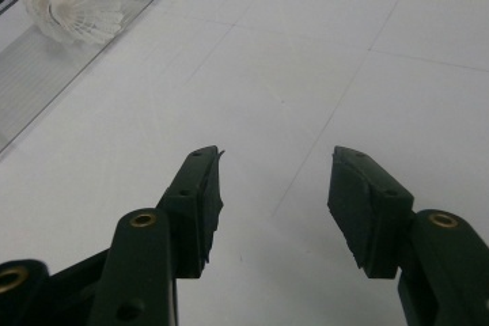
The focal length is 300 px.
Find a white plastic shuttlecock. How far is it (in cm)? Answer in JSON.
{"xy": [69, 19], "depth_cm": 29.8}
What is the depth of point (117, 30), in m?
0.300
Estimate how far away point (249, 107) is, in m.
0.207
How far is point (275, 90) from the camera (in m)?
0.210
